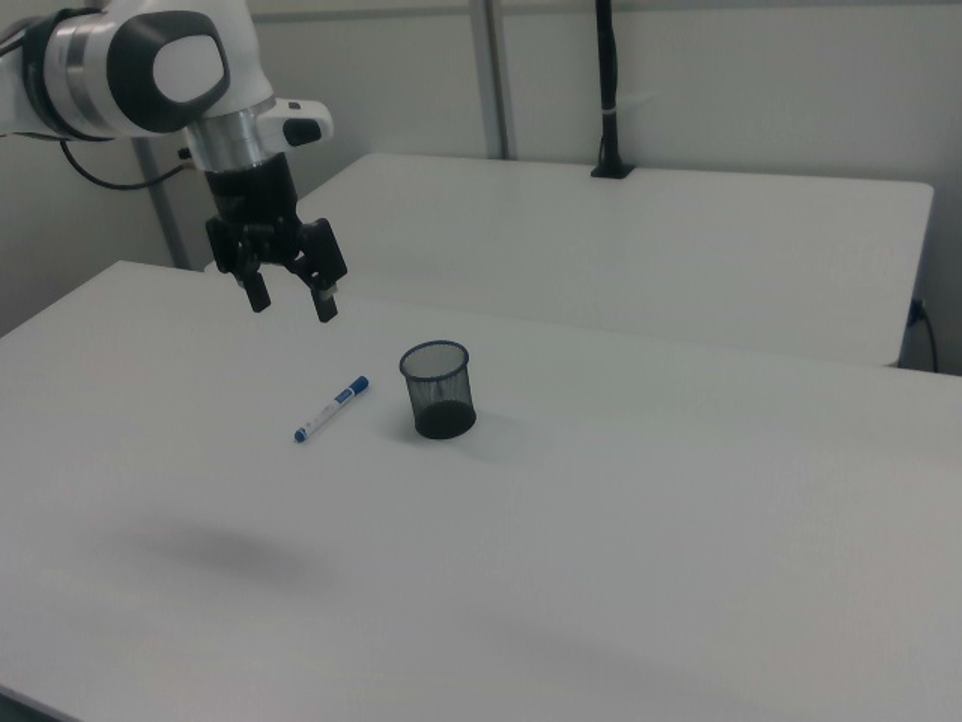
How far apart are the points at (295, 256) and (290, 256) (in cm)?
0.8
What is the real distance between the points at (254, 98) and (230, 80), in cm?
2.7
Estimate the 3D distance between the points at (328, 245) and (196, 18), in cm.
22.5
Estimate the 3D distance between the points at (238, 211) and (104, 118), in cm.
15.5
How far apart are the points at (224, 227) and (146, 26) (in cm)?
25.0
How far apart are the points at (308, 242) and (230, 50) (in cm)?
17.8
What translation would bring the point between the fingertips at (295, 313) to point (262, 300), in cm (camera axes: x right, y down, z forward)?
-3.8, -1.5, 1.8
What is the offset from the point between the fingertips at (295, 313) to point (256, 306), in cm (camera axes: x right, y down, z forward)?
-4.3, -0.8, 1.2
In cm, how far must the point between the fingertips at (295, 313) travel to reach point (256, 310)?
4.6
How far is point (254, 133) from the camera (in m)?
0.799
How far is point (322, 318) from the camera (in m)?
0.894
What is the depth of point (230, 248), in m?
0.924
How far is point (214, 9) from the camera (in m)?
0.745
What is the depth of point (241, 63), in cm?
77.6
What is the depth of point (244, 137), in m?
0.795
